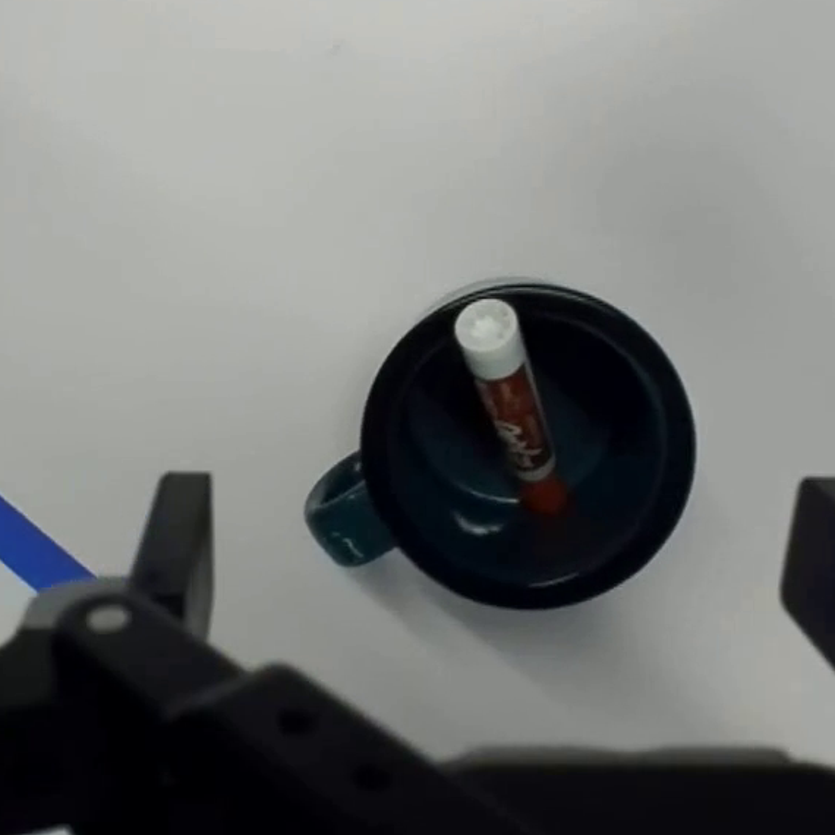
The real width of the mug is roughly 102 millimetres.
